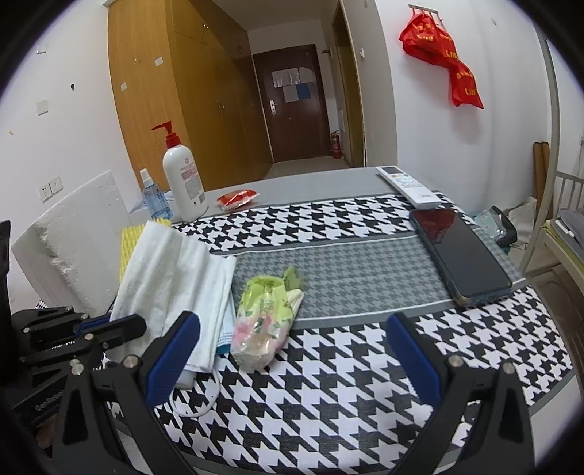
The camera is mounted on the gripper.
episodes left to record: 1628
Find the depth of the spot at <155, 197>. 40.8 cm
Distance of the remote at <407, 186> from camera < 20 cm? no
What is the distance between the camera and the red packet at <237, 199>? 38.2 cm
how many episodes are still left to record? there are 1628 episodes left to record.
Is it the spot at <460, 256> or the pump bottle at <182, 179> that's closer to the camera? the spot at <460, 256>
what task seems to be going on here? it looks like the gripper is being used to handle or tidy things on a table.
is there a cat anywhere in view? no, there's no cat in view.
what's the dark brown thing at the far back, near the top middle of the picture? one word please door
